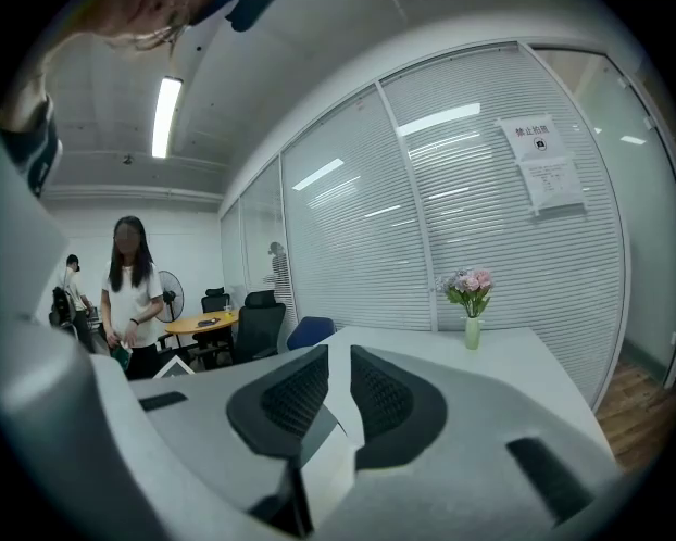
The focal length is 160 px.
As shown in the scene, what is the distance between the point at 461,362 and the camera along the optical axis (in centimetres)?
43.5

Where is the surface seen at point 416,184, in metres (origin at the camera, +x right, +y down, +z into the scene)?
(0.404, -0.441, 0.723)

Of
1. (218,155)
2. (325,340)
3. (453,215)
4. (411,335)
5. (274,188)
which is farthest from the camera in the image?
(218,155)

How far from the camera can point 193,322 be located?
144.6cm

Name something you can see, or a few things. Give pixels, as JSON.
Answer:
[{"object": "notebook", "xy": [332, 460]}]

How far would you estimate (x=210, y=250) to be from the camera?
8.773 ft

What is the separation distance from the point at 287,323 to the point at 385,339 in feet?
3.440

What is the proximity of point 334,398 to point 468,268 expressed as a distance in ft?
2.453

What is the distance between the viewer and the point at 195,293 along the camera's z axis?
2.391 m

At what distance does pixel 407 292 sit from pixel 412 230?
32.4cm

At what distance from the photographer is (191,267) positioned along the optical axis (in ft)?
7.891

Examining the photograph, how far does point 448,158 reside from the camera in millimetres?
605

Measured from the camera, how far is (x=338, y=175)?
1013 mm

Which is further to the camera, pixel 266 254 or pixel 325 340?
pixel 266 254

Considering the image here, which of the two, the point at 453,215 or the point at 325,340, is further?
the point at 325,340

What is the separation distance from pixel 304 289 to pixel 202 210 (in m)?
3.115

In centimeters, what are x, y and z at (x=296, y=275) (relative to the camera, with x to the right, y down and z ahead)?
(-35.6, 4.2, 136.1)

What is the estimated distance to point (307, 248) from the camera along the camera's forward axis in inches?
49.27
